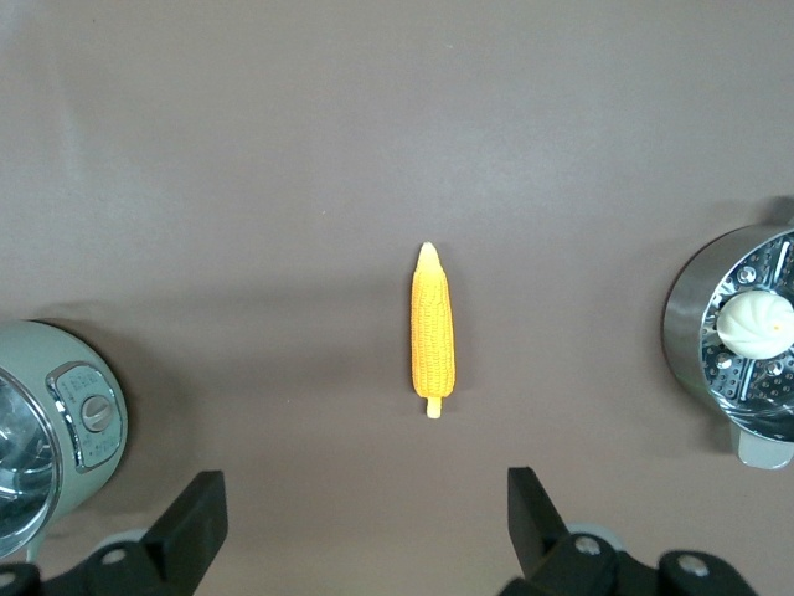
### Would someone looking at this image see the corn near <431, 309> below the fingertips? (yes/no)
no

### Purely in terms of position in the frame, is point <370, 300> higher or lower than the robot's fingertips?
higher

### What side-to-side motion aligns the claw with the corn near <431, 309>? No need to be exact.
5 cm to the right

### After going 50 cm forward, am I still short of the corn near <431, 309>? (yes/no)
no

